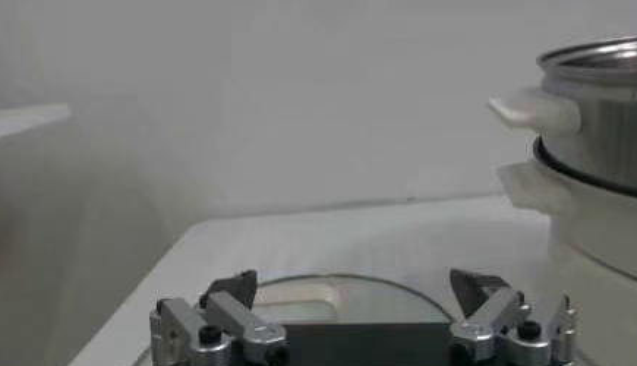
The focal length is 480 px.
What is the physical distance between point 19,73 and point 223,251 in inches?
16.33

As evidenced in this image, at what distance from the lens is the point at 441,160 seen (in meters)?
0.696

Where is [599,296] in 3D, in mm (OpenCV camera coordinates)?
(191, 77, 322)

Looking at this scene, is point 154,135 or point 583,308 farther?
point 154,135

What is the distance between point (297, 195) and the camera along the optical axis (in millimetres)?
734

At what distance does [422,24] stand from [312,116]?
0.198 metres

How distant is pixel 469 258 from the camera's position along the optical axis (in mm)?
536

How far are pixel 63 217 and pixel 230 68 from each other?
1.228 feet

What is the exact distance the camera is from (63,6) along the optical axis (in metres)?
0.678

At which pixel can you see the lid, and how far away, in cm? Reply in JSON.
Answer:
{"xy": [297, 294], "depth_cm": 38.1}

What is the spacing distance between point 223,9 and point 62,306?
22.66 inches

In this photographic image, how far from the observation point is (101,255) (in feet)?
2.623

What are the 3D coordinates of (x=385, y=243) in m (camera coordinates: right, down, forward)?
(0.084, 0.075, 0.600)

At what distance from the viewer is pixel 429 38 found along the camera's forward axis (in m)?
0.645

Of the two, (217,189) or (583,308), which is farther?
(217,189)

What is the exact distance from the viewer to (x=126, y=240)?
787 millimetres

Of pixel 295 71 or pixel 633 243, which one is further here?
pixel 295 71

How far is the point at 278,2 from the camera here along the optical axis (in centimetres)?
64.8
